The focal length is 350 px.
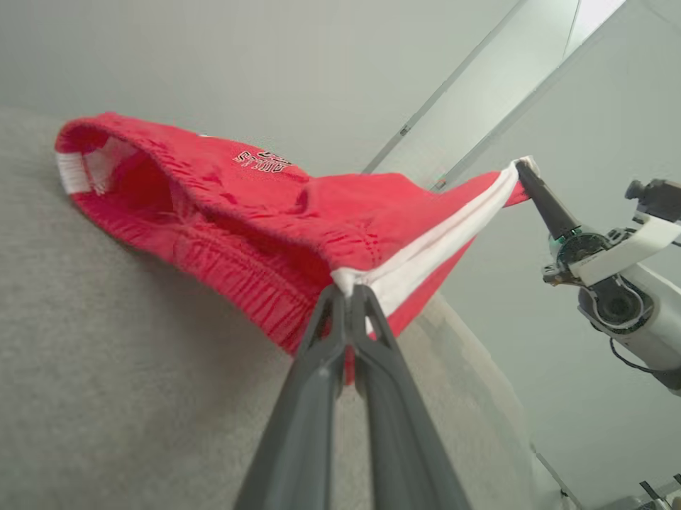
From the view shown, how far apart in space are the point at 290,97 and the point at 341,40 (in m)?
0.157

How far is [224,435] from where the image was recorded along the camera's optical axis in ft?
0.523

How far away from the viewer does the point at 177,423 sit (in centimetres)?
14.9

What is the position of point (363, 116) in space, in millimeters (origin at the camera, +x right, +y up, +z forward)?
(64, 377, 956)

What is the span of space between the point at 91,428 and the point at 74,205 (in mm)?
143

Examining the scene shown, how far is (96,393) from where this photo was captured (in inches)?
5.40

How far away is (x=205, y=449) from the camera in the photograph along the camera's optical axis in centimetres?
14.9

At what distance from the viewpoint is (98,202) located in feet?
0.704

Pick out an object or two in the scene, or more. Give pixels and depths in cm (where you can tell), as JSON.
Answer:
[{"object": "table", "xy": [7, 319], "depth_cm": 13.5}, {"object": "garment", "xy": [220, 205]}]

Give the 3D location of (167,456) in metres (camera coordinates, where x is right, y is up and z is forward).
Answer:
(-0.070, -0.081, 0.137)

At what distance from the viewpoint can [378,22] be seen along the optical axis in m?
0.754

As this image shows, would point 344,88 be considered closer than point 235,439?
No

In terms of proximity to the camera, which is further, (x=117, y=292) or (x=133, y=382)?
(x=117, y=292)

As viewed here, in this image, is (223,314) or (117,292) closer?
(117,292)

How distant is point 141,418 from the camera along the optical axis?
0.464 ft

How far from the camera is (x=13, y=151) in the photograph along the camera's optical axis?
0.700 ft

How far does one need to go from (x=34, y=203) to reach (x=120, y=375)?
0.117 meters

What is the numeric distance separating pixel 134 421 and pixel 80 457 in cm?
2.3
